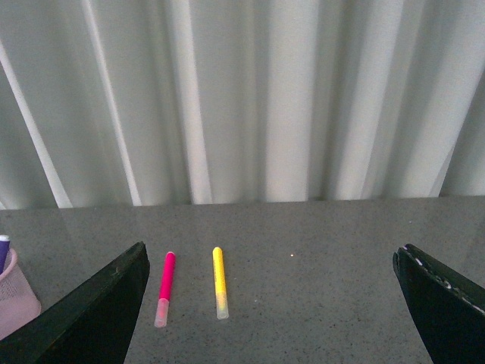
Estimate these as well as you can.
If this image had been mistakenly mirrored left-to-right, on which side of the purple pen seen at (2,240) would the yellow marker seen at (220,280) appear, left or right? Left.
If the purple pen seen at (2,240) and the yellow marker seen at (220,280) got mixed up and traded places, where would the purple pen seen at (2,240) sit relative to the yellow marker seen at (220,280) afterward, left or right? Right.
